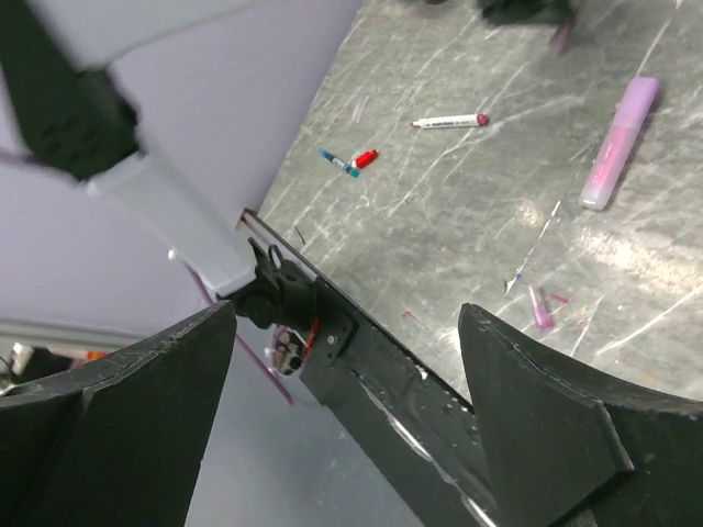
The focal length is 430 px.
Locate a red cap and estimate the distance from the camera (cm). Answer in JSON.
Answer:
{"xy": [366, 158], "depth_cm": 60.7}

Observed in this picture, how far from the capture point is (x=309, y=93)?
30.93 inches

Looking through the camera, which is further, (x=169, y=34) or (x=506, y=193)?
(x=506, y=193)

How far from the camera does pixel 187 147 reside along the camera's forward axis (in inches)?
27.95

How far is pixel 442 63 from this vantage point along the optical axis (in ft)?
1.853

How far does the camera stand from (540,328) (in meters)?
0.389

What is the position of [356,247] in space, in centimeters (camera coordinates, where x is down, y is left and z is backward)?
(-1.8, 0.4, -58.7)

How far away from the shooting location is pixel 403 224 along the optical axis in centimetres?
53.8

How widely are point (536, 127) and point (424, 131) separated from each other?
0.152m

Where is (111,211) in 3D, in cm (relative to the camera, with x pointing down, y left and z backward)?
(-8.0, 39.7, -68.5)

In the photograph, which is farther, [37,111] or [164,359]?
[37,111]

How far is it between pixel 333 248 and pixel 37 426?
563 mm

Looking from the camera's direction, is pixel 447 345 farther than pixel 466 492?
Yes

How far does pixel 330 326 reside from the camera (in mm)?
570

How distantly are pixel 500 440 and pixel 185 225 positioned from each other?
370 millimetres

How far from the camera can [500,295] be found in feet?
1.391

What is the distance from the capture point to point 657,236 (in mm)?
343

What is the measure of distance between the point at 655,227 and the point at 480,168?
0.609 ft
